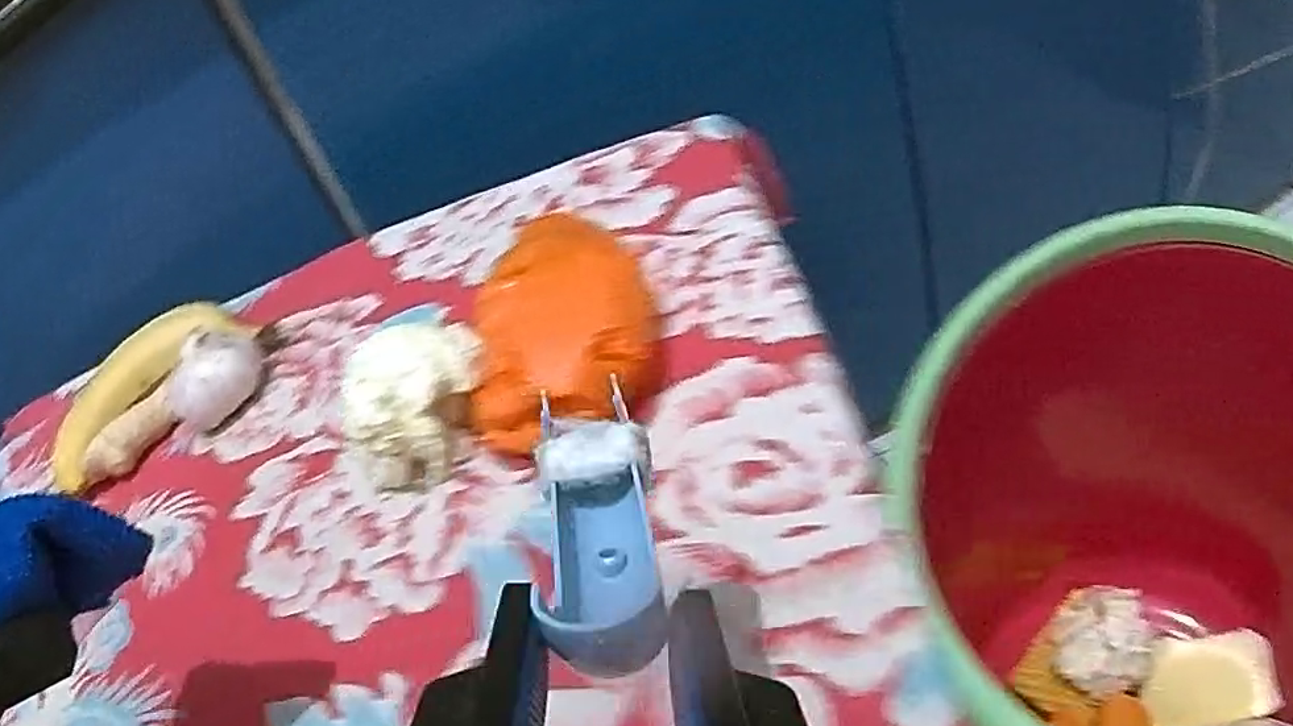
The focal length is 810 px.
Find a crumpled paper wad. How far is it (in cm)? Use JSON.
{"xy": [403, 389], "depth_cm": 28.1}
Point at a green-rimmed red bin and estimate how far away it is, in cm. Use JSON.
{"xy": [1206, 506], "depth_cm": 33.3}
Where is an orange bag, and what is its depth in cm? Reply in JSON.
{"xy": [567, 335], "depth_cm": 26.9}
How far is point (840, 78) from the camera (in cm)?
61.0
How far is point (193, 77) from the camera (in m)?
0.472
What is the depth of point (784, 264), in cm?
31.7
